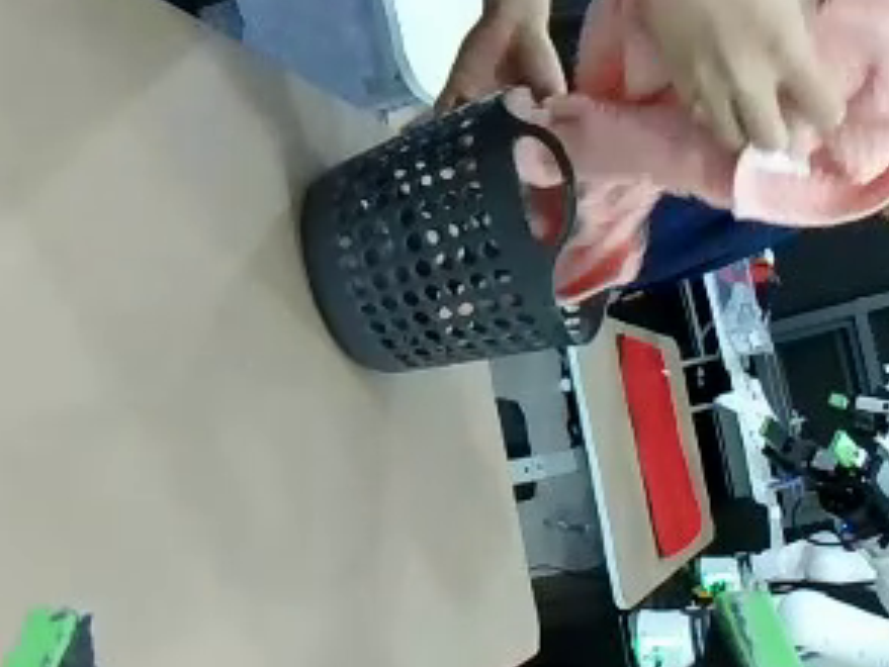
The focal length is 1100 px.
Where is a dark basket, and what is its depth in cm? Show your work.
Position in the image: (426, 259)
Edge pixels: (418, 128), (471, 358)
Span in the image = sqrt((471 - 418)^2 + (358 - 128)^2) = 236 px
True span: about 19.7 cm
Distance = focal length * true span / span in the image = 1100 * 19.7 / 236 = 91.8 cm
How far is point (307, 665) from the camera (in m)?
0.769
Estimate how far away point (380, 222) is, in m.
0.886
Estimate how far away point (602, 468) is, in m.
2.022
